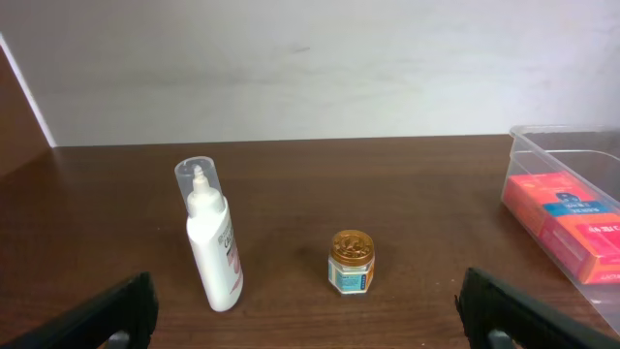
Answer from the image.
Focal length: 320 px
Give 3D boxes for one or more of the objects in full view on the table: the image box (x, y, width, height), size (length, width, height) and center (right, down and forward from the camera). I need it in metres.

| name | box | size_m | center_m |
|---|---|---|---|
| small glass jar | [328, 230, 47, 64] | [0.039, 0.030, 0.053] | [0.039, 0.087, 0.297] |

